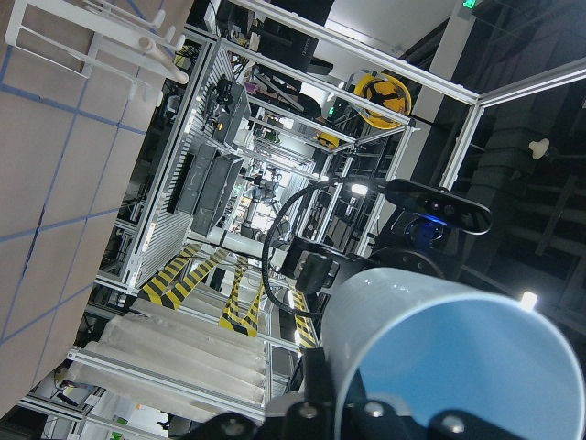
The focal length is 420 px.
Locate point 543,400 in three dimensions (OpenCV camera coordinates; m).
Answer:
(0.087, 0.062, 0.148)

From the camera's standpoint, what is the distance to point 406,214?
36.6 cm

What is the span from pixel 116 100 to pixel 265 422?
0.99 m

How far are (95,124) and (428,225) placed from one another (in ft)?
2.59

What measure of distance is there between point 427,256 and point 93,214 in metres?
0.99

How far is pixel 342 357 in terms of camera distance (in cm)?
13.2

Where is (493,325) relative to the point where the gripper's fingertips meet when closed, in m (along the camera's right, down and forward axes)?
(0.064, -0.018, 0.002)

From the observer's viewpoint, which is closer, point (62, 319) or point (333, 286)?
point (333, 286)

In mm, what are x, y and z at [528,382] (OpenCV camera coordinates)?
(84, 58, 153)

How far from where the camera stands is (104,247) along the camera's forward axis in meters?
1.28

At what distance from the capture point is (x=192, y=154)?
2.07m

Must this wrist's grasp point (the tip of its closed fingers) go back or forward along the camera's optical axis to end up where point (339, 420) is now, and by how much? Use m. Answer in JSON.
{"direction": "back", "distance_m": 0.048}

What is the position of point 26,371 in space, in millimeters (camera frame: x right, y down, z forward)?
(-651, 362, 1021)

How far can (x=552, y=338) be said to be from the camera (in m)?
0.14

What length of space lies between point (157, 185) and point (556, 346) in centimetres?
182.2

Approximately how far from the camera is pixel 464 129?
1.29 metres

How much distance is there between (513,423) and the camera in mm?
159

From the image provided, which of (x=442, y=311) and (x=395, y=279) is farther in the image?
(x=442, y=311)

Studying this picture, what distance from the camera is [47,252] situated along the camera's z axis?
0.90 m

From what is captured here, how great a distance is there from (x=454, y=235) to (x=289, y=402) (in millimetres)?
267

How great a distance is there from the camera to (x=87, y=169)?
946 millimetres

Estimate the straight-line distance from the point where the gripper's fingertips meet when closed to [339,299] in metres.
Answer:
0.04

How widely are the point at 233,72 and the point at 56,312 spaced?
69.26 inches

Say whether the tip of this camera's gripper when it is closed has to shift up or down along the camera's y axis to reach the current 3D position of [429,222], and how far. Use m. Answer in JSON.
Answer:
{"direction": "up", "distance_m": 0.057}

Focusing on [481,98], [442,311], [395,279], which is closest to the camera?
[395,279]

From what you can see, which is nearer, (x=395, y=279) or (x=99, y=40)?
(x=395, y=279)

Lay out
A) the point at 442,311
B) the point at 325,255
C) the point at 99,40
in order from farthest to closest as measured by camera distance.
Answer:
the point at 99,40
the point at 325,255
the point at 442,311
